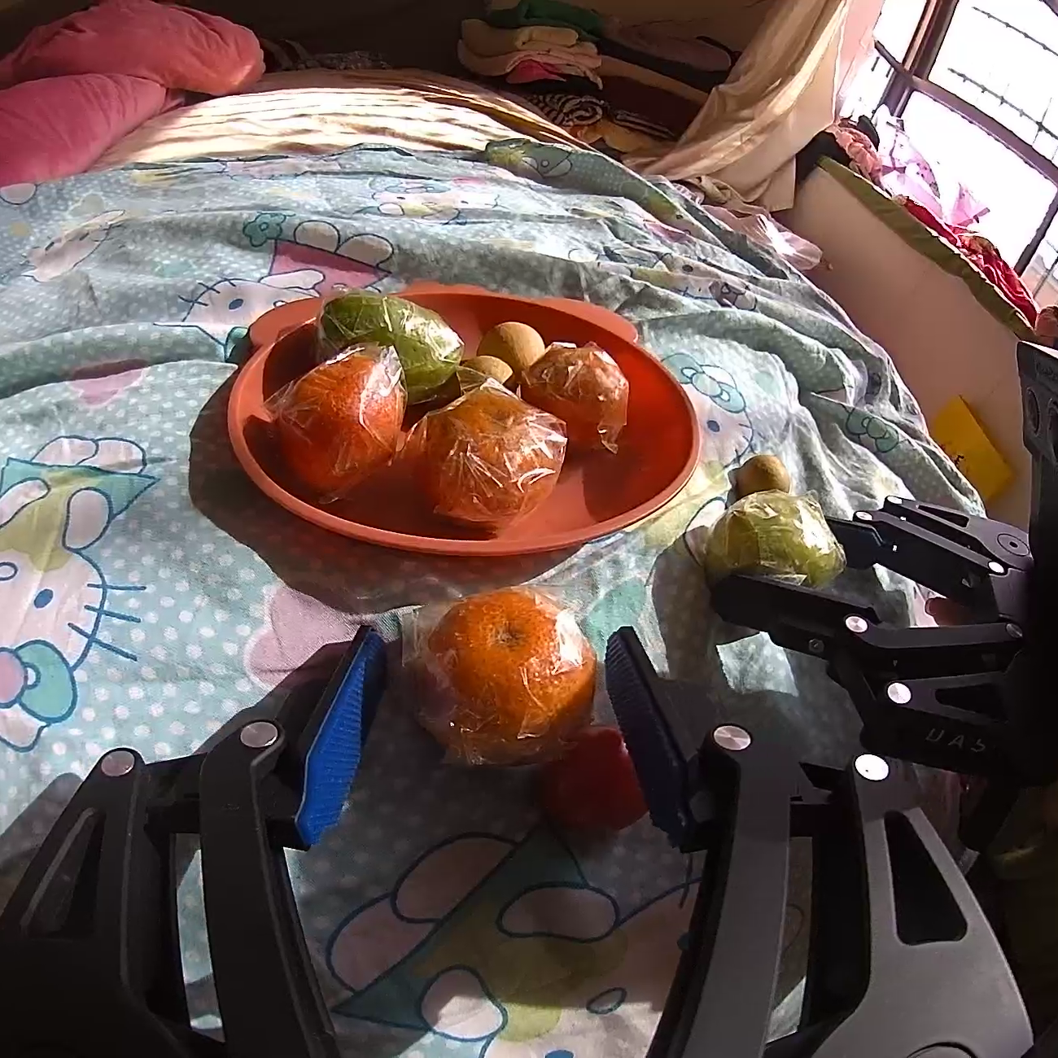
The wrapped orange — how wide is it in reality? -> roughly 39 millimetres
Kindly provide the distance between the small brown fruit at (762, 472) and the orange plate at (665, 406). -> Around 48 millimetres.
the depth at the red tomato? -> 100 millimetres or so.
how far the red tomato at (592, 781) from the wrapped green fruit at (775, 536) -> I'd say 96 millimetres.
